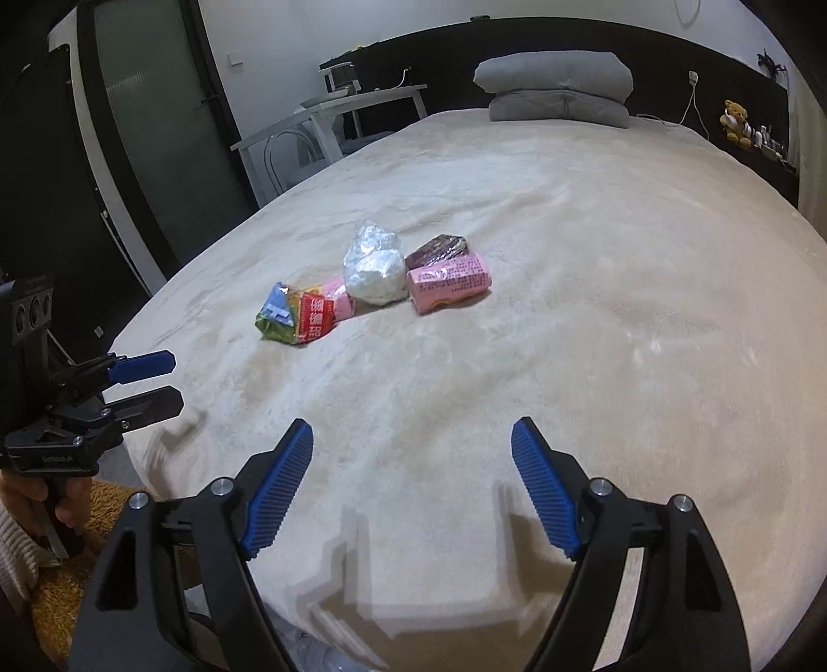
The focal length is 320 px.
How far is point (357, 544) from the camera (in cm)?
15.4
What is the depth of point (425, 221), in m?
0.361
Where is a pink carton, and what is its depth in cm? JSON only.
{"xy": [443, 283], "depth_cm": 24.4}
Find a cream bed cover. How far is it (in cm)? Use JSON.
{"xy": [653, 316], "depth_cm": 19.5}
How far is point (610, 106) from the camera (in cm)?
81.2
